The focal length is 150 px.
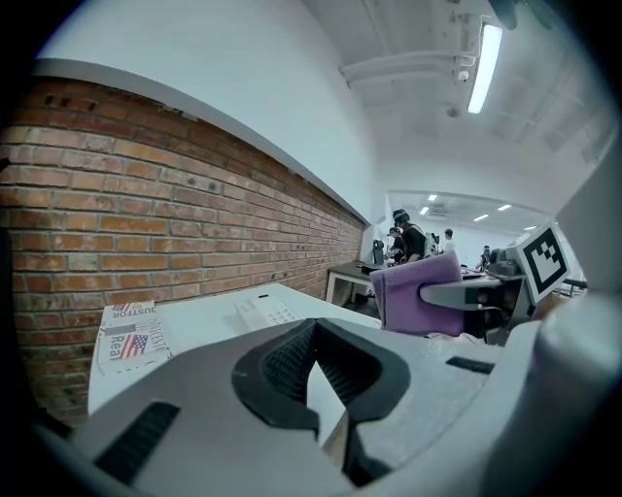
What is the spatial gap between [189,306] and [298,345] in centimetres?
58.2

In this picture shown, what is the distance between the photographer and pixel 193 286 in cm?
47.4

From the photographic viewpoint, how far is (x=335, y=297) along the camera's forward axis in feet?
5.753

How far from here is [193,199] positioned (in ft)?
1.449

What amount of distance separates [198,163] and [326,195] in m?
1.014

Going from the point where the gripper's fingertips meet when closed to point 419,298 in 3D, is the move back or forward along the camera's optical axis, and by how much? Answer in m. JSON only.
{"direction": "forward", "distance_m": 0.056}

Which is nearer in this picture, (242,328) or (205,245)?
(242,328)

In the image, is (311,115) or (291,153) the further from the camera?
(311,115)

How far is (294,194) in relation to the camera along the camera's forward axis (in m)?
0.918

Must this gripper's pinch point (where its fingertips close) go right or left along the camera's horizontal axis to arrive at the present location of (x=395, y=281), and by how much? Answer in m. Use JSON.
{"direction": "right", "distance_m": 0.101}

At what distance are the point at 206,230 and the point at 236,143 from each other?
1.338ft

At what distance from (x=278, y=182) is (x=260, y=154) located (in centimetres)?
18.2

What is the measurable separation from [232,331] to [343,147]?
4.801 ft

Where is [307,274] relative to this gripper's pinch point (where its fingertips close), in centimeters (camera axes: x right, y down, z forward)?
(-4.8, 16.1, 106.8)

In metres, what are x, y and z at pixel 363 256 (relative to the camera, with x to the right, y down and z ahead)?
(0.946, 0.164, 2.615)

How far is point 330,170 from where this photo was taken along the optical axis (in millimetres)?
993

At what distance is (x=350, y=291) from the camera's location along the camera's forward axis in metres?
2.298

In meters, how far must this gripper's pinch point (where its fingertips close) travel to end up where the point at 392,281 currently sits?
0.120

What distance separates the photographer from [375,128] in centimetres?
215.3

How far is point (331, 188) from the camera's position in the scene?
41.17 inches

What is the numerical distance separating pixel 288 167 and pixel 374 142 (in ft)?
7.998

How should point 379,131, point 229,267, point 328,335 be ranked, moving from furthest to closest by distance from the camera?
1. point 379,131
2. point 229,267
3. point 328,335

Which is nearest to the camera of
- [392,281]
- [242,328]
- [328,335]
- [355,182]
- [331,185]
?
[328,335]

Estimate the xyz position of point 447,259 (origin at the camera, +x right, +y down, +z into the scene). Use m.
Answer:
(0.172, 0.015, 0.148)

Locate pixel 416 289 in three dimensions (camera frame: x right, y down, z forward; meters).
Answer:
(0.139, 0.056, 0.169)

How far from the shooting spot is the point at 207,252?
0.516m

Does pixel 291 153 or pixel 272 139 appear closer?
pixel 272 139
